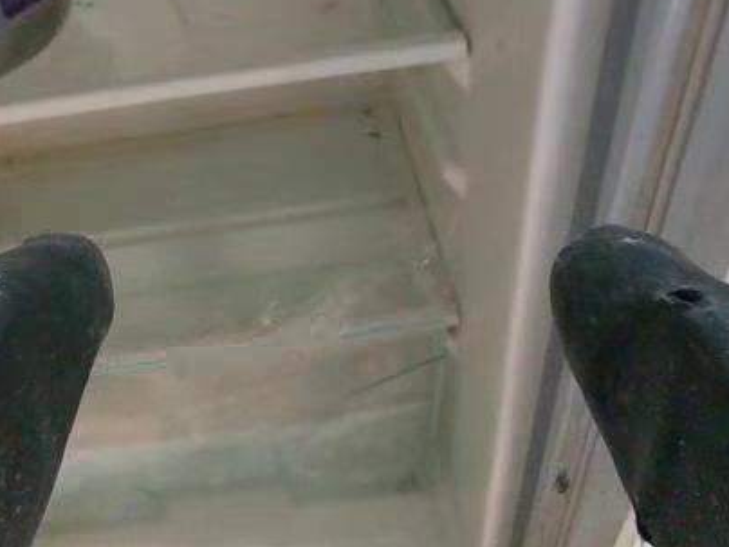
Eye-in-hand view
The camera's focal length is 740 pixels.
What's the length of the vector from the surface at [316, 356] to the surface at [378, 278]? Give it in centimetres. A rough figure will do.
6

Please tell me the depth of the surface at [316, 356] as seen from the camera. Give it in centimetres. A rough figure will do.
47

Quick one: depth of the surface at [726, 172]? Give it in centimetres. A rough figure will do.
20

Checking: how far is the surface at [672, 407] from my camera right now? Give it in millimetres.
79

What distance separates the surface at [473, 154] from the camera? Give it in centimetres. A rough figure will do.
33

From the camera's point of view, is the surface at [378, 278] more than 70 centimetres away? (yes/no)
no

